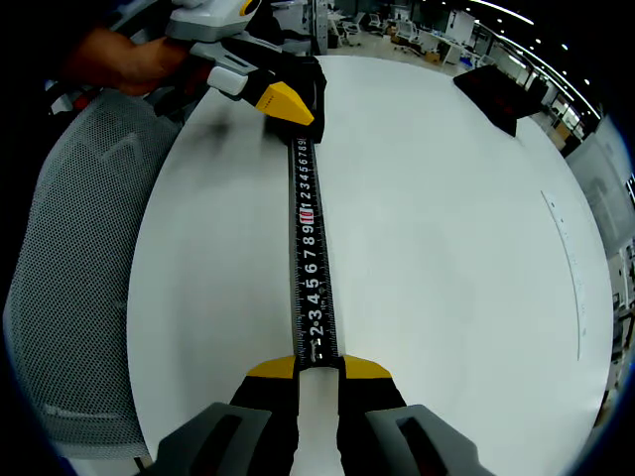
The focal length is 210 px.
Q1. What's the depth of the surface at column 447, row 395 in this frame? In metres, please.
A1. About 0.108m.

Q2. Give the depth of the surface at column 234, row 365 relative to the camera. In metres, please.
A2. About 0.122m.

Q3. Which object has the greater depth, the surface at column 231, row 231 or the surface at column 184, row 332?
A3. The surface at column 231, row 231.

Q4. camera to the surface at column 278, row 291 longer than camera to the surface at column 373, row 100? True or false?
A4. False.

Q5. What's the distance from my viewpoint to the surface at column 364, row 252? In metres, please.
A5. About 0.153m.

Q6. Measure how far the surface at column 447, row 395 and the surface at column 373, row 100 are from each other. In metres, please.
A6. About 0.353m.

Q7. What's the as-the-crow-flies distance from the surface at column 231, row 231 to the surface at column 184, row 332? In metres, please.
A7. About 0.092m.

